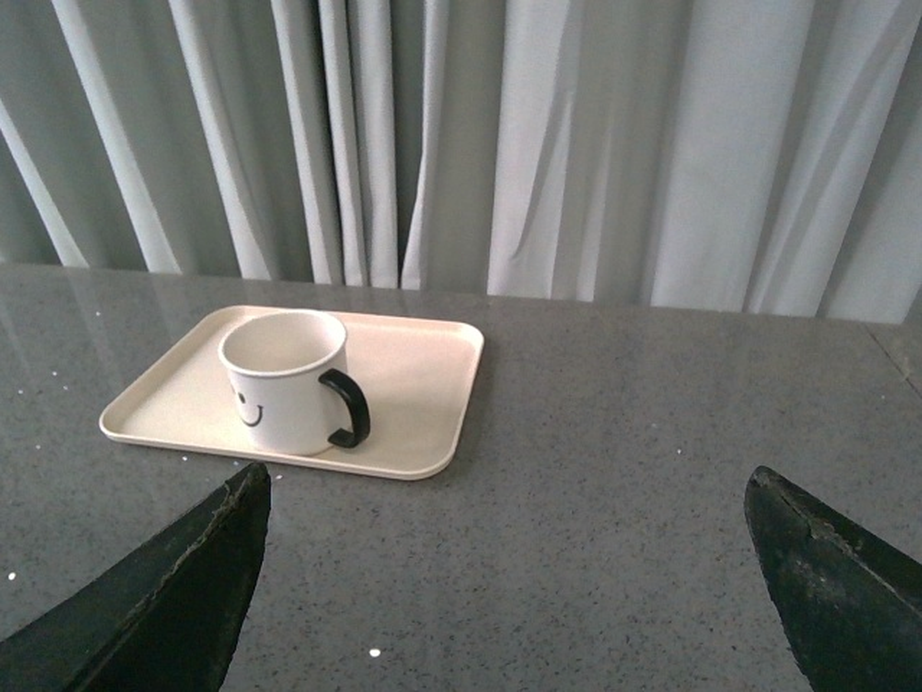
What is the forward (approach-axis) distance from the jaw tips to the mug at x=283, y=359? I'd say 13.4 in.
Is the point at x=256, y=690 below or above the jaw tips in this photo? The point at x=256, y=690 appears below the jaw tips in the photo.
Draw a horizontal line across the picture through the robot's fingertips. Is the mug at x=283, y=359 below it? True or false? False.
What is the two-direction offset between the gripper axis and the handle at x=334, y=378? Shift 4.0 in left and 6.1 in down.
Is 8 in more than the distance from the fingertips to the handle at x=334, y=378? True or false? False.
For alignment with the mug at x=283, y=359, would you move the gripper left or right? I'd say left.
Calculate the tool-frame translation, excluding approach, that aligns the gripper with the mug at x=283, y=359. Move 6.3 in left and 7.0 in down.
